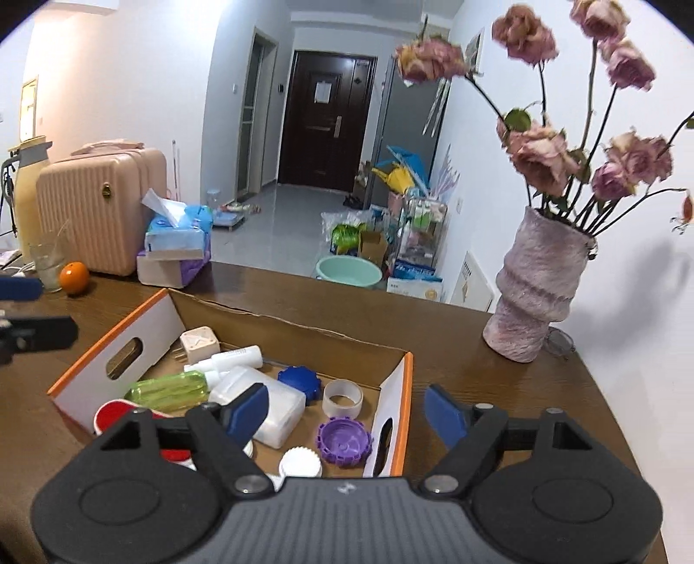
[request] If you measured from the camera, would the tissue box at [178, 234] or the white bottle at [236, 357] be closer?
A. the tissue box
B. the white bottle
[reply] B
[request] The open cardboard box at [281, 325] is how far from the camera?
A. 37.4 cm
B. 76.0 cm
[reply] A
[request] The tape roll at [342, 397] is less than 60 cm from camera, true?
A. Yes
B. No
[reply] A
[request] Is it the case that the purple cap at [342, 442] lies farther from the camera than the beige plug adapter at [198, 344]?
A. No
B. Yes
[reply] A
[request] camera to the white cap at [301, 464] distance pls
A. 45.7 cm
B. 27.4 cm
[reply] B
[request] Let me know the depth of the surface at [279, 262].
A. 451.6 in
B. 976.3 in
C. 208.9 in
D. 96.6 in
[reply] D
